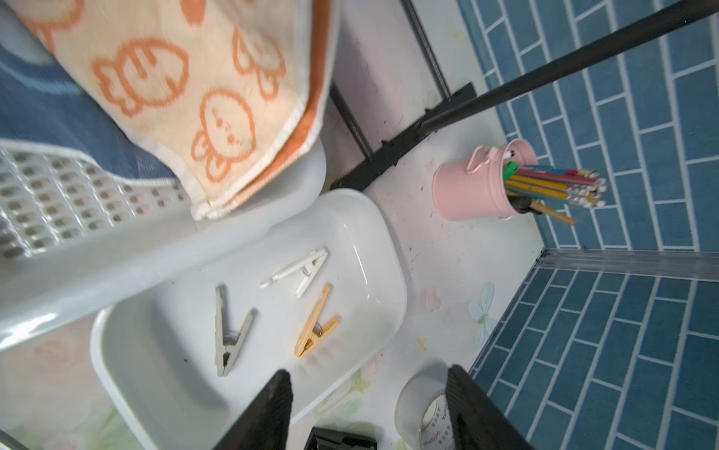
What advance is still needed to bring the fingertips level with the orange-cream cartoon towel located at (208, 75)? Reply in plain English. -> Moving straight along its axis, the tool tip reaches the level of the orange-cream cartoon towel located at (208, 75) after 5.1 in.
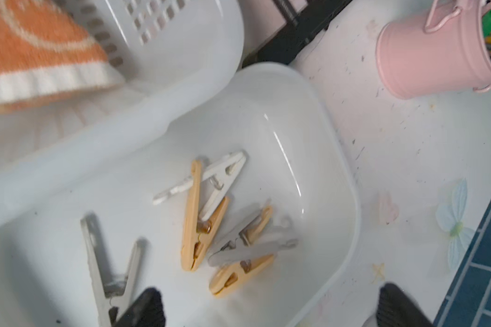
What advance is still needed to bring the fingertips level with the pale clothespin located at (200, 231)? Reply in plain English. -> Moving straight along its axis, the tool tip reaches the level of the pale clothespin located at (200, 231) after 4.7 in.
